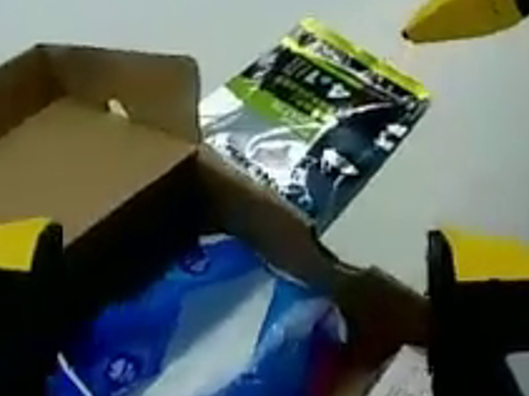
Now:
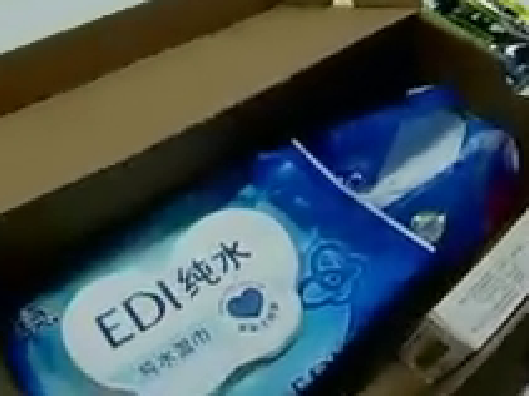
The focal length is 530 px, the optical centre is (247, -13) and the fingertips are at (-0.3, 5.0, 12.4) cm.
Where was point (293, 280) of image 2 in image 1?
out of view
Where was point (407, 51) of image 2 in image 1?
[193, 193]
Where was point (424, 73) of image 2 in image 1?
[218, 219]
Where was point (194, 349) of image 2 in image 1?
out of view
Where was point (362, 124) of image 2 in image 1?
[135, 305]
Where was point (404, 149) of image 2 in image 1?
[187, 340]
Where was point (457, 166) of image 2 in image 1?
[252, 371]
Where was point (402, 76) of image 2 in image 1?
[191, 222]
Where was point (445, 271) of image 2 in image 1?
out of view
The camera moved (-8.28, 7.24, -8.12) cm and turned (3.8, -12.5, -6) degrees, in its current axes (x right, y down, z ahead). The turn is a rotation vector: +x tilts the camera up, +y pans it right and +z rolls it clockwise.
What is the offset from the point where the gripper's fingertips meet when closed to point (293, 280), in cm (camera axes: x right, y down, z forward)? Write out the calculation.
Same point in image 1: out of view, so can't triangulate
Depth ≈ 19.8 cm
Right of the camera ≈ 1.9 cm
Down from the camera ≈ 12.4 cm
Offset = (right, down, depth) - fingertips = (1.9, 12.4, 19.8) - (-0.3, 5.0, 12.4) = (2.2, 7.4, 7.4) cm
Between the fingers? no
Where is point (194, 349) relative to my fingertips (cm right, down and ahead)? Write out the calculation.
Same point in image 1: out of view, so can't triangulate
Depth ≈ 17.3 cm
Right of the camera ≈ -2.1 cm
Down from the camera ≈ 14.3 cm
Offset = (right, down, depth) - fingertips = (-2.1, 14.3, 17.3) - (-0.3, 5.0, 12.4) = (-1.8, 9.3, 4.9) cm
Between the fingers? no
